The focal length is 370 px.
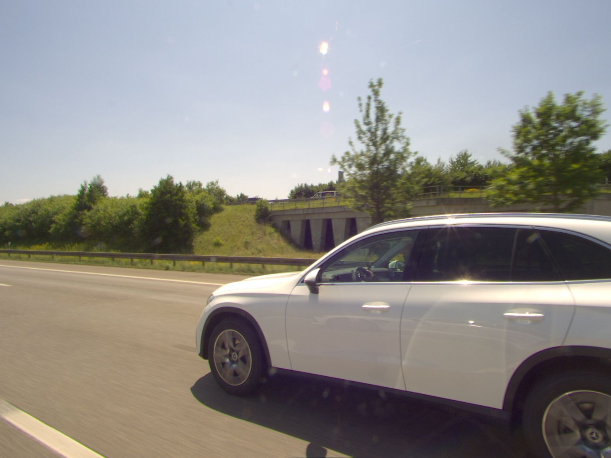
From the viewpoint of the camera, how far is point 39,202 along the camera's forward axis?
54141mm

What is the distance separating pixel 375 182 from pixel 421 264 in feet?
58.1

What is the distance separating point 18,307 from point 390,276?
30.0ft

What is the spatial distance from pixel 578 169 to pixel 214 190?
39870 mm

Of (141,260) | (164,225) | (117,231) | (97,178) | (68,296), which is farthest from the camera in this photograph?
(97,178)

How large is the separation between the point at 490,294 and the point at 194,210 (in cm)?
3694

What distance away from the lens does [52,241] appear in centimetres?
5183

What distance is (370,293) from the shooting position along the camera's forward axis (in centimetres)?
293

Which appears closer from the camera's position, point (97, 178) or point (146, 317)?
point (146, 317)

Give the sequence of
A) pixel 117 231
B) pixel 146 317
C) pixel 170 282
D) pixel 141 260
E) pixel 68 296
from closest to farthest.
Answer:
pixel 146 317, pixel 68 296, pixel 170 282, pixel 141 260, pixel 117 231

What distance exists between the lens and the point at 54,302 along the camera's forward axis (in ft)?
31.7

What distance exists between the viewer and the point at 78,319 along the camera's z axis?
751 centimetres

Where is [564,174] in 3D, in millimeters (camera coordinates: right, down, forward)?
(12789, -2583, 17761)

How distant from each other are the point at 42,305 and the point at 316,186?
5733cm

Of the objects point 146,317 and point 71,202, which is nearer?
point 146,317

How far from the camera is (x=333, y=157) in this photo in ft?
70.3

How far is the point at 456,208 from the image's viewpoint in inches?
1278

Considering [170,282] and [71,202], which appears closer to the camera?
[170,282]

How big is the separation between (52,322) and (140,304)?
198 centimetres

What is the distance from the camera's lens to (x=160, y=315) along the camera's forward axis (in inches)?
307

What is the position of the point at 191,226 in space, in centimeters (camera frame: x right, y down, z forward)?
(-1113, -27, 3779)

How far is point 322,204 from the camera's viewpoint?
4507 centimetres

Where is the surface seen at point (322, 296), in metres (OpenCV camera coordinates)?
(0.15, 0.56, 3.20)
